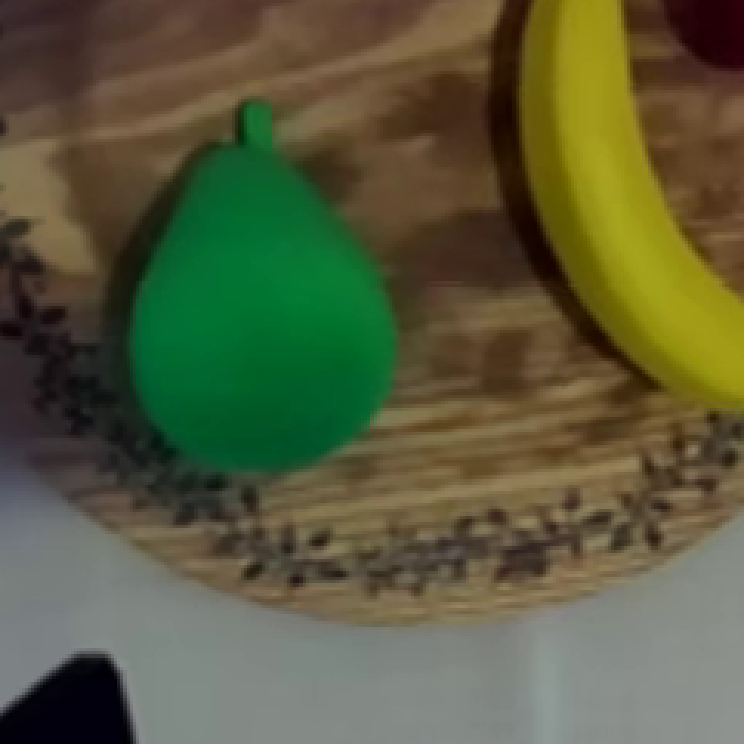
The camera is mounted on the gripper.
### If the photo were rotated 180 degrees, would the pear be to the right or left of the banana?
Right.

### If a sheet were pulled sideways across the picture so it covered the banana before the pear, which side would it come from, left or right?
Right.

